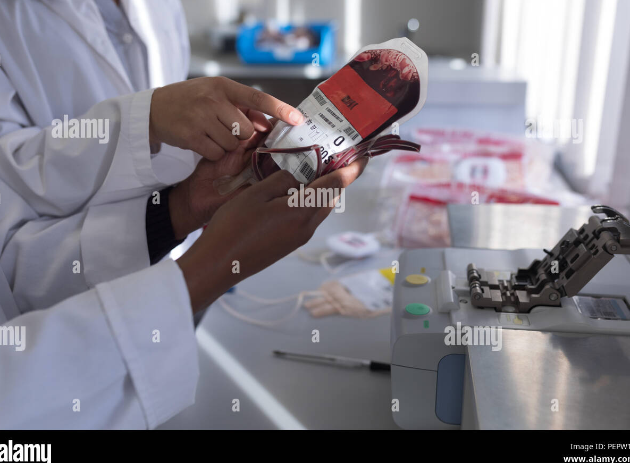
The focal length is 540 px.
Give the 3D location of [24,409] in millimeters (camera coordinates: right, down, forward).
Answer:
(-300, 183, 562)

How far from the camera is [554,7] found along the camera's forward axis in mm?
2045

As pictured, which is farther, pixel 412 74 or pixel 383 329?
pixel 383 329

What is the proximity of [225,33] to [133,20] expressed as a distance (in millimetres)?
2524

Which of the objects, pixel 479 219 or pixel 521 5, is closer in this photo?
pixel 479 219

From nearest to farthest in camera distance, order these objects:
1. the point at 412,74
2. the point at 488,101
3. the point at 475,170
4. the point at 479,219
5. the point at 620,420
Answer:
1. the point at 620,420
2. the point at 412,74
3. the point at 479,219
4. the point at 475,170
5. the point at 488,101

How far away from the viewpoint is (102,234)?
87 centimetres

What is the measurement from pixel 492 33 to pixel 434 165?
1.76 meters

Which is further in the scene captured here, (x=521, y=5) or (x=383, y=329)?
(x=521, y=5)

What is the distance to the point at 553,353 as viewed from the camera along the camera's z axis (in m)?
0.62

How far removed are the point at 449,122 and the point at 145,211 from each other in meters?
1.65

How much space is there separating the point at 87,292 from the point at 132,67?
75 cm

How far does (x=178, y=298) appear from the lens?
62cm

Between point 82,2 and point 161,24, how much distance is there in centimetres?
22

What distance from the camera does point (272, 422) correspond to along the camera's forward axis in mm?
842

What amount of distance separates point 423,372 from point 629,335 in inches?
9.7

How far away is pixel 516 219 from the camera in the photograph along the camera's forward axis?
103 centimetres

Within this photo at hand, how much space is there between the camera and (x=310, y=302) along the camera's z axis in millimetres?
1132

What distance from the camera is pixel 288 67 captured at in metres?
3.12

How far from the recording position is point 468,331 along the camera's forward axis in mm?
661

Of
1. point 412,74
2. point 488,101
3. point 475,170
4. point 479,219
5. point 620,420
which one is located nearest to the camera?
point 620,420

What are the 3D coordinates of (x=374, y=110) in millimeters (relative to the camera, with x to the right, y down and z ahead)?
(82, -167, 743)

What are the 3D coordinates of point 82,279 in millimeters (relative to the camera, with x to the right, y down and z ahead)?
(-379, 79, 885)
